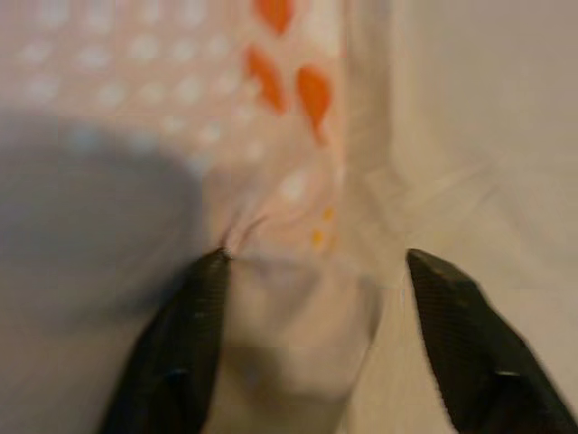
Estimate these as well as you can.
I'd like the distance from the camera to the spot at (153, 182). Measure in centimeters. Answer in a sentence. It's about 9.6 cm away.
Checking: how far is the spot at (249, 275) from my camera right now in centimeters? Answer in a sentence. It's about 10.7 cm away.
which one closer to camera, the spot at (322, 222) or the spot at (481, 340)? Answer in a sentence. The spot at (481, 340) is the nearer one.
